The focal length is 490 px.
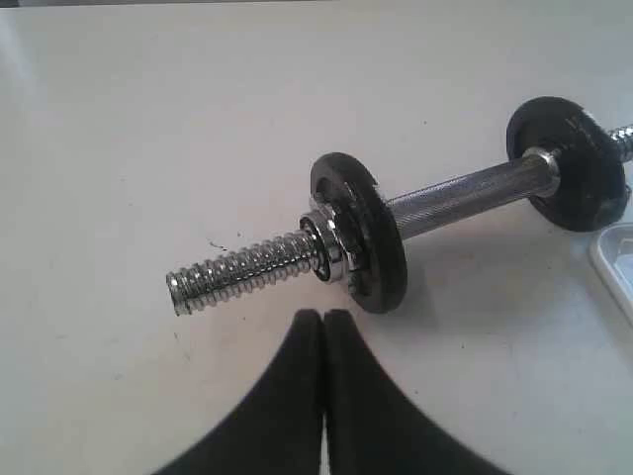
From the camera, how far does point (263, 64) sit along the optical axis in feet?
1.643

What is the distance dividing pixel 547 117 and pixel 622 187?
0.062 meters

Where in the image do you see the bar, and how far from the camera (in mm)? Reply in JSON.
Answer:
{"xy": [456, 194], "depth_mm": 252}

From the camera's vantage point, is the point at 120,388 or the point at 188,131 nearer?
the point at 120,388

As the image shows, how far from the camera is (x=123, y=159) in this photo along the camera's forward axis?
362 mm

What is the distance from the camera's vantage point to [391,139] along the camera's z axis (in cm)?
39.6

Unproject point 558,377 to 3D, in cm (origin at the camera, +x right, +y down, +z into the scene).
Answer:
(11.5, 7.7, 23.3)

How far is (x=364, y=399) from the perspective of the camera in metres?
0.078

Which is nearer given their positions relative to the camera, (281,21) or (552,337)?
(552,337)

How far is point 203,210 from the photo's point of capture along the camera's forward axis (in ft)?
1.046

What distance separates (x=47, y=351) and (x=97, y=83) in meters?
0.301

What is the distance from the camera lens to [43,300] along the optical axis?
0.845 ft

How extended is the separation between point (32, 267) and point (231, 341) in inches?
4.99

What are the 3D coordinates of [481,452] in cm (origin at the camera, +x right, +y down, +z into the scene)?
(6.9, 9.8, 20.4)

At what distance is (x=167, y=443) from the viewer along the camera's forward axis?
0.202 m

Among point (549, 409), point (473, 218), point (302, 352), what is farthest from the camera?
point (473, 218)

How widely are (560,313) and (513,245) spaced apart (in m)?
0.054

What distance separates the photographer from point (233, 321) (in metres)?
0.251
